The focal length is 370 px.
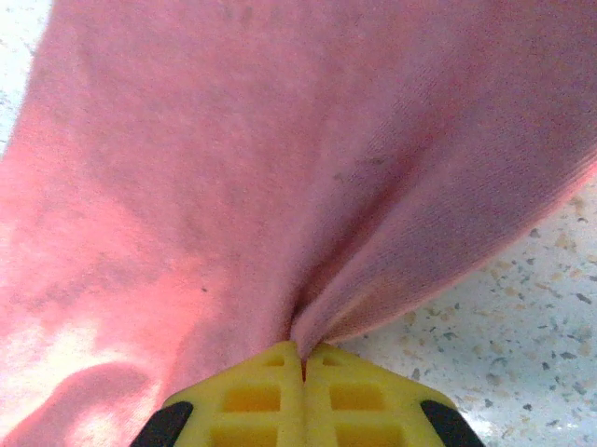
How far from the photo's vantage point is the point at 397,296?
9.4 cm

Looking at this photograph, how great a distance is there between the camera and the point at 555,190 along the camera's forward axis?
8.3 cm

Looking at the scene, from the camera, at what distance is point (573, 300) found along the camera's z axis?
8.6 centimetres

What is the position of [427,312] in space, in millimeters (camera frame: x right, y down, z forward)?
(34, 23, 98)

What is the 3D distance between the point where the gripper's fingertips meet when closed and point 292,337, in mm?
8

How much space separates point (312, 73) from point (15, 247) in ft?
0.428

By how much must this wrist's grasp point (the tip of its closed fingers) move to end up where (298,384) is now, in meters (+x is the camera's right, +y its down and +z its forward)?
(-0.002, -0.005, -0.024)

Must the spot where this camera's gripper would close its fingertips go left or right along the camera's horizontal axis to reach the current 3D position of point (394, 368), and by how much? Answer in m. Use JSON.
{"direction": "right", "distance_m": 0.025}

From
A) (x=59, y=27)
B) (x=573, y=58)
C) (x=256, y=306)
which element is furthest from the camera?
(x=59, y=27)

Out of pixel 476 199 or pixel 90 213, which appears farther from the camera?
pixel 90 213

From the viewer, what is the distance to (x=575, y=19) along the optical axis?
78 mm

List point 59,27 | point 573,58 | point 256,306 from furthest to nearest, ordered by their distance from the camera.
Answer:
1. point 59,27
2. point 256,306
3. point 573,58

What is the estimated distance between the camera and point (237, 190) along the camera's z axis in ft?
0.373

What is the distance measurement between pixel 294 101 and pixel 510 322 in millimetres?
83

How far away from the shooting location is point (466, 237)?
8.8 cm

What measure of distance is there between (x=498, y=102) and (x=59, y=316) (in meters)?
0.160

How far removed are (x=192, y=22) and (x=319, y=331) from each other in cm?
10.0

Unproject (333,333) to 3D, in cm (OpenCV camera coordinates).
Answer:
(0.9, 2.9, 10.0)

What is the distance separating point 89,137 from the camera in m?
0.131

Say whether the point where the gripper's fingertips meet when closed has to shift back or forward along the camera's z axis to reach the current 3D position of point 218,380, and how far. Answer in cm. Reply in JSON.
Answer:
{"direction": "back", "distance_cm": 2.2}

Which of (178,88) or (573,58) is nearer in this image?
(573,58)

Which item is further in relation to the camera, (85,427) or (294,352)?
(85,427)

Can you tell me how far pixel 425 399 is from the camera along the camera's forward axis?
2.48 inches

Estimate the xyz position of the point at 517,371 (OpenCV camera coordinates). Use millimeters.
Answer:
(55, 36, 91)

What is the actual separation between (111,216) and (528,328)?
13.4 cm

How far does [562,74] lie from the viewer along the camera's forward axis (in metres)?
0.080

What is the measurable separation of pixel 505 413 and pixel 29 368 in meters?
0.164
